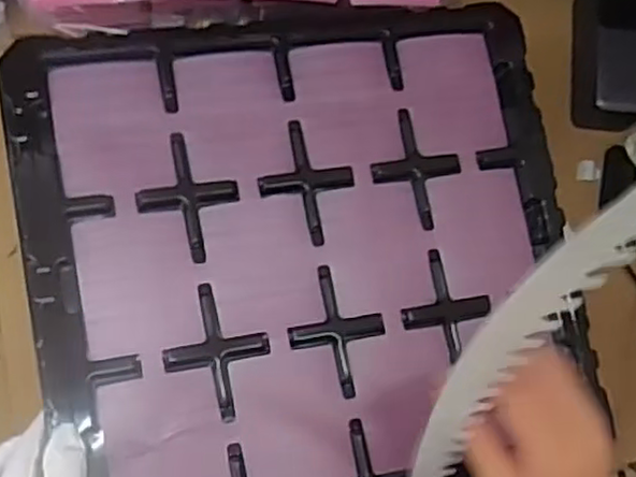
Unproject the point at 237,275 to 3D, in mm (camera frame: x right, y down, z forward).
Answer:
(-53, 25, 468)

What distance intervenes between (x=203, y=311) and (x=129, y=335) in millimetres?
49

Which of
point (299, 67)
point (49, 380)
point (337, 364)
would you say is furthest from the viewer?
point (299, 67)

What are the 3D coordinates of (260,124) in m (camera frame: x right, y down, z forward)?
(-0.040, -0.078, 0.498)

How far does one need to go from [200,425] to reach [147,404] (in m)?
0.035

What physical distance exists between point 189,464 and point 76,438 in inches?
2.78

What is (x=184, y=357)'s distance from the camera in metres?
0.442

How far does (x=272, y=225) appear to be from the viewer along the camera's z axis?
1.579 ft

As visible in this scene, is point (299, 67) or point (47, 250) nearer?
point (47, 250)

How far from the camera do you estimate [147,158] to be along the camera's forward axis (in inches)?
18.56

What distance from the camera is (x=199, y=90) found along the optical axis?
1.617ft

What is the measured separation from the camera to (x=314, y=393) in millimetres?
462

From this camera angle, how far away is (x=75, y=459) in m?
0.389

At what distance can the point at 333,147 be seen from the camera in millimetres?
505

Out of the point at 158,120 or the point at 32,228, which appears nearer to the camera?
the point at 32,228

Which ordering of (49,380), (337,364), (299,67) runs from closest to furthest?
1. (49,380)
2. (337,364)
3. (299,67)

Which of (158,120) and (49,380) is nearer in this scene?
(49,380)

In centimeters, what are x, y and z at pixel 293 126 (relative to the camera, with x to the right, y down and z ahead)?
(-1.7, -7.7, 50.2)

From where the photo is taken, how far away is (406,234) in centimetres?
50.4

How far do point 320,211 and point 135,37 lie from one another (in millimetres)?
170

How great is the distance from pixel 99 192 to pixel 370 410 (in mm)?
228

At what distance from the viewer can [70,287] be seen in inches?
17.20

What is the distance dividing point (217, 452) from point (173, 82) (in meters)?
0.248
